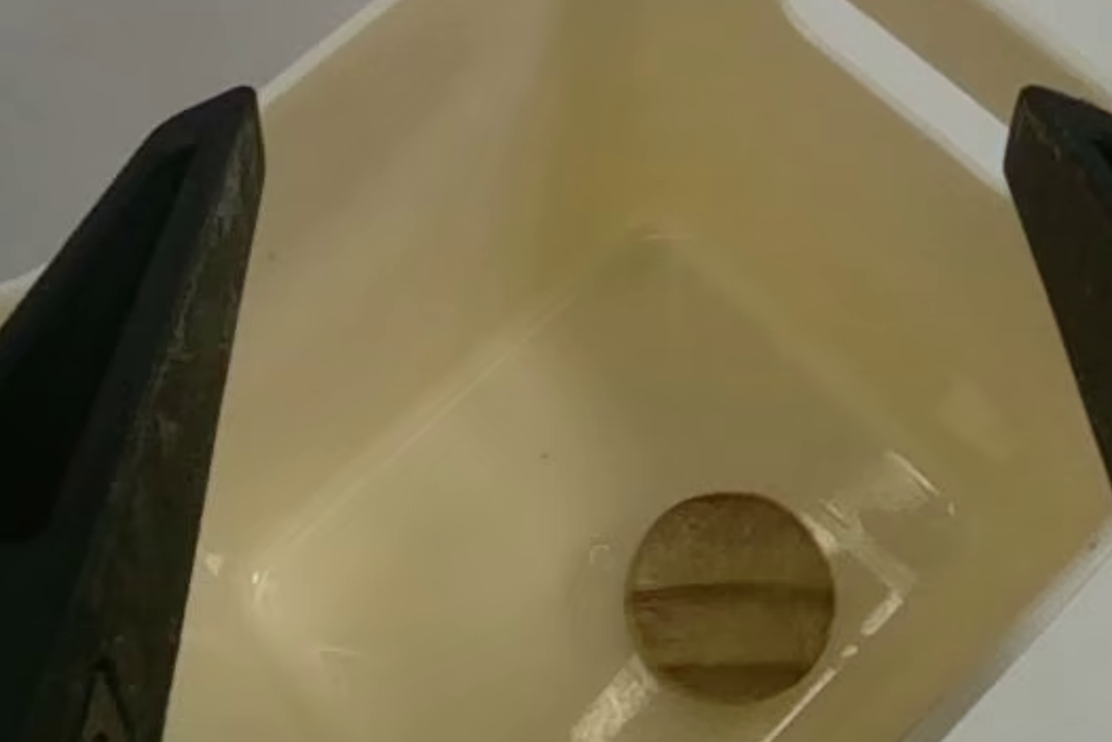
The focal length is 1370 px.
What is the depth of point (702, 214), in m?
0.264
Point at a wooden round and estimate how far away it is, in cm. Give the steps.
Pixel: (734, 576)
Endpoints: (730, 493), (730, 702)
Size in the image = 702 - 493 = 209 px
True size ~ 3.7 cm
Depth = focal length * true size / size in the image = 1370 * 3.7 / 209 = 24.3 cm
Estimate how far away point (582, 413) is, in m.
0.266
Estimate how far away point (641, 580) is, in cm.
25.2
